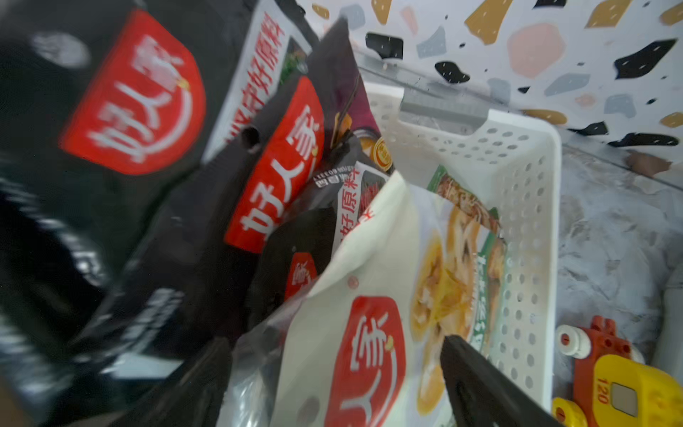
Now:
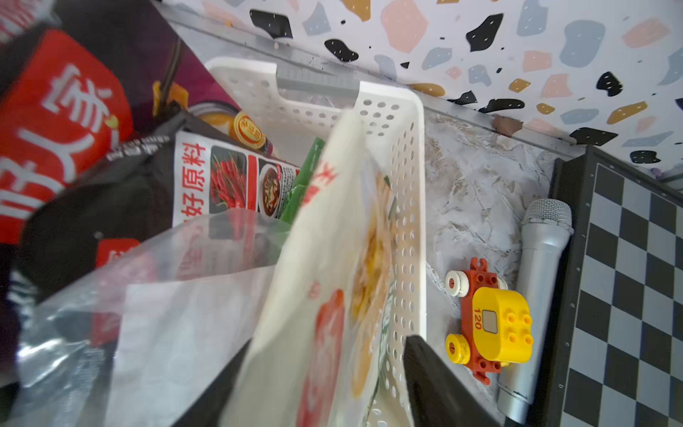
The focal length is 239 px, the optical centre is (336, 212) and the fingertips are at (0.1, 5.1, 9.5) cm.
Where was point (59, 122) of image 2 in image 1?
[290, 152]
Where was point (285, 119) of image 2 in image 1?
[394, 139]
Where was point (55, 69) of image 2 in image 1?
[299, 109]
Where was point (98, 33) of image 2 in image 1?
[320, 75]
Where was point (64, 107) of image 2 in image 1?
[295, 140]
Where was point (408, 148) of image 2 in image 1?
[534, 182]
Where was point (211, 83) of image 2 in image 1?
[366, 112]
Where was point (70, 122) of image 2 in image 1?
[295, 152]
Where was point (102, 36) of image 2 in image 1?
[322, 79]
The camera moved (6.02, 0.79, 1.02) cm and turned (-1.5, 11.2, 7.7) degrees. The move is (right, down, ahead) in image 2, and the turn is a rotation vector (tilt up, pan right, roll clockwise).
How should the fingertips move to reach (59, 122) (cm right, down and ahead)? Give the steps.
Match in image 1: (290, 152)
Lens distortion: small
Corrected for the turn = (290, 152) rotated by (1.5, -11.2, -7.7) degrees = (230, 152)
Disparity in x = 230 - 59 = 171 px
Pixels from centre = 230 - 336 = -106 px
Depth = (focal length * move right - pixels from centre * move ahead) / disparity = (239 * 6.02 - (-106) * 1.02) / 171 = (1438.78 - (-108.12)) / 171 = 1546.9 / 171 = 9.0 cm
Right of the camera ~ -10.4 cm
Down from the camera ~ -3.2 cm
Offset = (right, down, depth) - fingertips = (-10.4, -3.2, 9.0) - (0.1, 5.1, 9.5) = (-10.5, -8.3, -0.5) cm
Would closing now pinch that exact spot? no
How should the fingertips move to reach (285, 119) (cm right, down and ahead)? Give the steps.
Match in image 1: (394, 139)
Lens distortion: small
Corrected for the turn = (394, 139) rotated by (1.5, -11.2, -7.7) degrees = (336, 130)
Disparity in x = 336 - 285 = 51 px
Pixels from centre = 336 - 336 = 0 px
Depth = (focal length * move right - pixels from centre * move ahead) / disparity = (239 * 6.02 - 0 * 1.02) / 51 = (1438.78 - 0) / 51 = 1438.78 / 51 = 28.2 cm
Right of the camera ~ -6.1 cm
Down from the camera ~ -10.2 cm
Offset = (right, down, depth) - fingertips = (-6.1, -10.2, 28.2) - (0.1, 5.1, 9.5) = (-6.2, -15.3, 18.7) cm
Would closing now pinch that exact spot? no
